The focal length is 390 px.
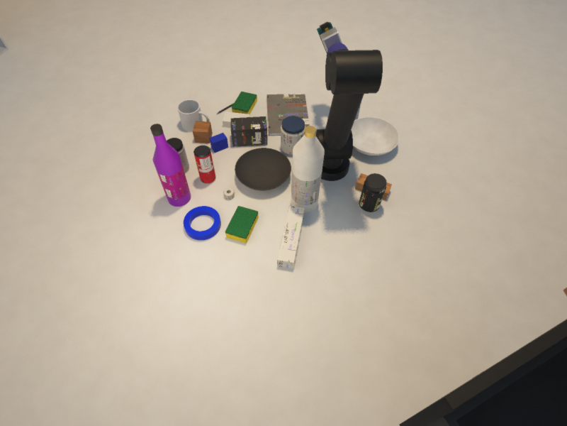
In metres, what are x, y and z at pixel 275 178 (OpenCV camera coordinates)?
(-0.028, -0.117, 1.334)

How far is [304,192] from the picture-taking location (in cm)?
117.2

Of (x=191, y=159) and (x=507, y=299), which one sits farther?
(x=191, y=159)

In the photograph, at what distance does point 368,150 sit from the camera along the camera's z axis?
1.414 m

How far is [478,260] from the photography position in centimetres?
116.0

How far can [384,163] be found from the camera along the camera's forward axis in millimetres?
1384

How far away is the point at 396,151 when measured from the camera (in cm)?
141.9

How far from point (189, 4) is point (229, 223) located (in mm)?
1416

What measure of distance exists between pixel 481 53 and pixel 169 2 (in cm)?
155.6

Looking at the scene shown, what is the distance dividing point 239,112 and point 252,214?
49.9 cm

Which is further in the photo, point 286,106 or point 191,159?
point 286,106

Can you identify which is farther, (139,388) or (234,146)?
(234,146)

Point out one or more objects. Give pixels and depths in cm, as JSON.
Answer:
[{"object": "sponge", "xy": [242, 224], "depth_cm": 118.9}, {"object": "bowl", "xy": [263, 169], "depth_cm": 135.8}, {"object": "mug", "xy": [190, 118], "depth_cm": 141.9}, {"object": "jar", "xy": [291, 133], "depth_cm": 132.0}]

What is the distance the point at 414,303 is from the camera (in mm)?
1080

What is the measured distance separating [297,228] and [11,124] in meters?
1.175

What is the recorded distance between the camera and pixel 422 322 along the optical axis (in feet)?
3.440

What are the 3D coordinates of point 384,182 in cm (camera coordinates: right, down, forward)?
(30.2, -9.0, 117.6)

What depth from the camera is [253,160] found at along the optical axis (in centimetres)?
136.8
